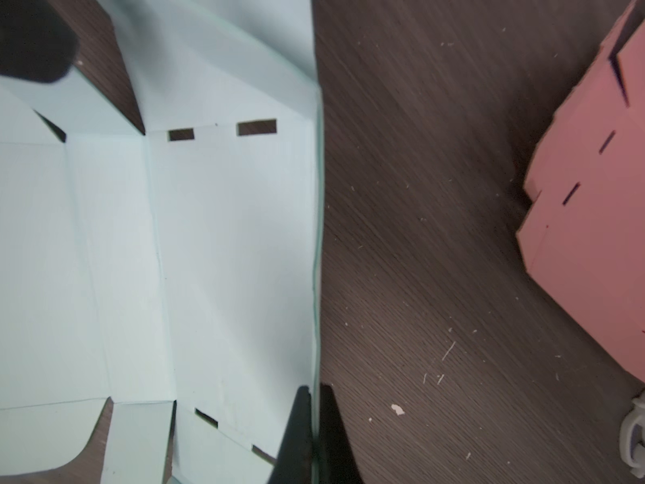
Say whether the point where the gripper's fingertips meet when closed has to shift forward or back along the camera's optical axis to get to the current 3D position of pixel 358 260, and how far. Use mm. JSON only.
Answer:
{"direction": "forward", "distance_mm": 89}

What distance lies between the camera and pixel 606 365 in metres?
0.242

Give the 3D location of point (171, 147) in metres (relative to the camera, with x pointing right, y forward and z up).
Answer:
(-0.079, 0.140, 0.046)

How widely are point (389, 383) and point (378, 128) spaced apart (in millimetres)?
168

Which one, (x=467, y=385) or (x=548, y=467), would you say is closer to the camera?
(x=467, y=385)

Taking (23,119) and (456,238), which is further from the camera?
(456,238)

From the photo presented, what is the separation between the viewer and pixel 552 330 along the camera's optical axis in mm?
225

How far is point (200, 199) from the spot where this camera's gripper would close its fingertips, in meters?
0.106

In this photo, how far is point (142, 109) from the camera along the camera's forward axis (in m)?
0.137

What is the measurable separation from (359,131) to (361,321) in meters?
0.118

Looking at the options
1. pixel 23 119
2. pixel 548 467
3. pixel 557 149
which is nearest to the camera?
pixel 23 119

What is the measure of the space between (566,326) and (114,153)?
339 mm

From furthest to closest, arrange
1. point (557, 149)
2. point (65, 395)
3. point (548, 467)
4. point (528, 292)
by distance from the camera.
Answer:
point (548, 467), point (528, 292), point (557, 149), point (65, 395)

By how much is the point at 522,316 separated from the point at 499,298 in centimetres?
2.7

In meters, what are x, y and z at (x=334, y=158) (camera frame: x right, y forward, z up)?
(0.007, 0.169, 0.048)

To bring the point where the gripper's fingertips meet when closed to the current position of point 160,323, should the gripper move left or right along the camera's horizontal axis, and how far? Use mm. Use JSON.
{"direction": "left", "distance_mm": 91}

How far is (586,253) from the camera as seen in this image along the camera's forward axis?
0.714 ft

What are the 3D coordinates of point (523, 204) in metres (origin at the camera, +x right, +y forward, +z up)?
(0.146, 0.202, 0.026)

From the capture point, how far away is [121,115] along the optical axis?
131 mm

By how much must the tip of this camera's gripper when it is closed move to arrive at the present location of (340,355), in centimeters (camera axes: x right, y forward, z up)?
(1.6, 9.6, -2.3)

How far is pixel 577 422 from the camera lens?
0.245 m

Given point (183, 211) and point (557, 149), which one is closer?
point (183, 211)

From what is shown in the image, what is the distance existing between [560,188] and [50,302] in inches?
13.27

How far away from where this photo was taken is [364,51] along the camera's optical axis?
0.541ft

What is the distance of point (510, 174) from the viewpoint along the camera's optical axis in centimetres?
19.7

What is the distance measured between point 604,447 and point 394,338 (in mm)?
245

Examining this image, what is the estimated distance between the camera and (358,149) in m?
0.172
